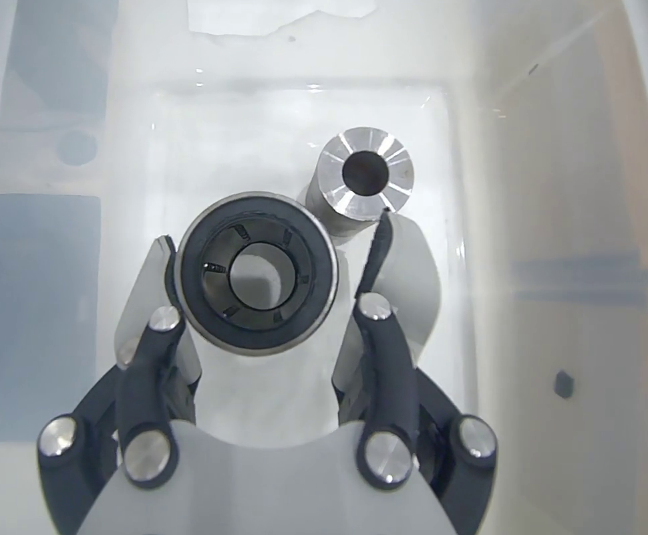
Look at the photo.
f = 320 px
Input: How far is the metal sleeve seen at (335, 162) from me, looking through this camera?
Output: 0.121 m.
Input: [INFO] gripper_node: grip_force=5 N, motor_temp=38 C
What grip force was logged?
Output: 5 N
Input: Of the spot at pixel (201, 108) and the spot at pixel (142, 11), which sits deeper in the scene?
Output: The spot at pixel (201, 108).
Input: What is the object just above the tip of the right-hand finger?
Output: A shiny metal cylinder with a hole
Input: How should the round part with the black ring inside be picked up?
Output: Gently, by its outer sides
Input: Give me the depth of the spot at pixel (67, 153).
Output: 0.098 m.
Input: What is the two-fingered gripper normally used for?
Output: It is used for grasping and moving objects.
